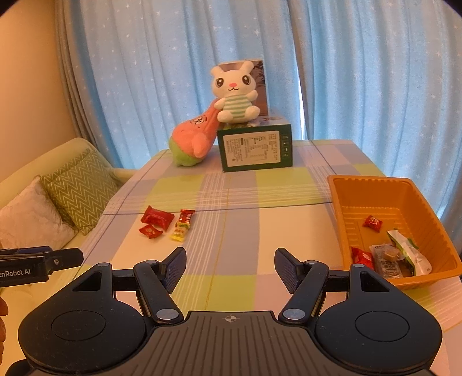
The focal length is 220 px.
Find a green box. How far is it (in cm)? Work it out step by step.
Position in the image: (257, 144)
Edge pixels: (218, 143), (291, 137)
Size in pixels = √((291 - 218)² + (143 - 137)²) = 73 px
True size ≈ 20.3 cm
Depth = focal length · true size / size in pixels = 220 · 20.3 / 73 = 61.2 cm
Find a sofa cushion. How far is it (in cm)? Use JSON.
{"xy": [84, 188], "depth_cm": 102.8}
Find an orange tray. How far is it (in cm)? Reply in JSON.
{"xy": [393, 200], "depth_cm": 38.7}
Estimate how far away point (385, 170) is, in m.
0.77
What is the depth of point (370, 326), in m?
0.04
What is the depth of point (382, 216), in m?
0.38
